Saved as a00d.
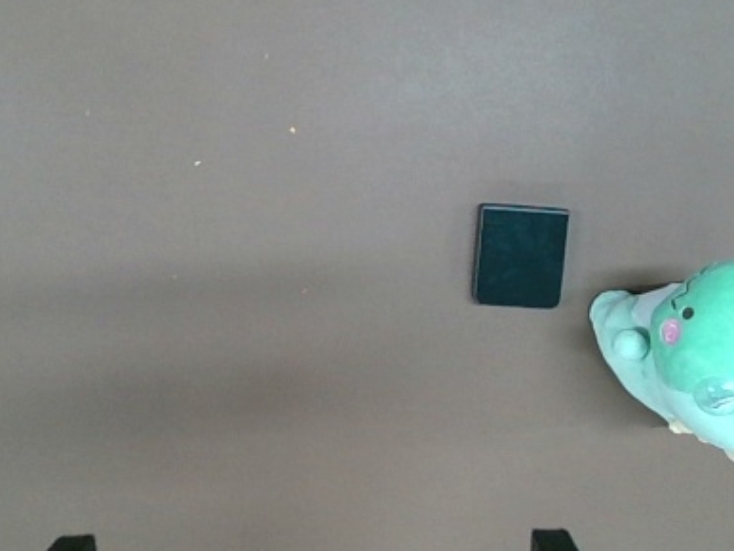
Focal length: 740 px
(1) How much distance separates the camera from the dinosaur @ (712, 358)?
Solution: The depth is 0.456 metres.
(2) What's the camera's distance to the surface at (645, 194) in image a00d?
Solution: Approximately 0.606 metres.
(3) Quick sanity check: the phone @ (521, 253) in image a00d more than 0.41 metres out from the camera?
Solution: Yes
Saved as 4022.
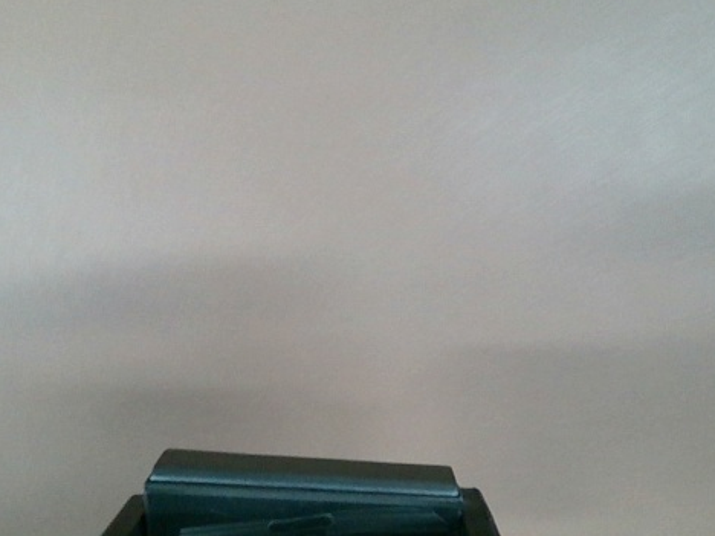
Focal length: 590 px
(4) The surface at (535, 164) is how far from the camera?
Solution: 0.279 metres from the camera.
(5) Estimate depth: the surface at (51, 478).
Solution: About 0.300 metres.
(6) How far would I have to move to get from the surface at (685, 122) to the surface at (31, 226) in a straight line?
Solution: It comes to 0.315 metres.
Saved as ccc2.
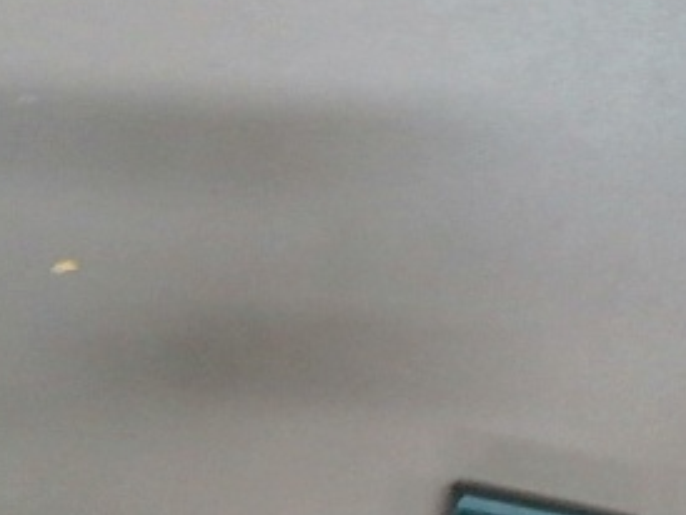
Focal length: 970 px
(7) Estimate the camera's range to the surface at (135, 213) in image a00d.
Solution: It's roughly 0.616 metres from the lens.
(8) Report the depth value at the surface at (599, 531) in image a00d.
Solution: I'd say 0.652 metres.
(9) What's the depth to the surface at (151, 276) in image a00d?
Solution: 0.624 metres, roughly.
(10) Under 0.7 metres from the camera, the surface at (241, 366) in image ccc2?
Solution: Yes
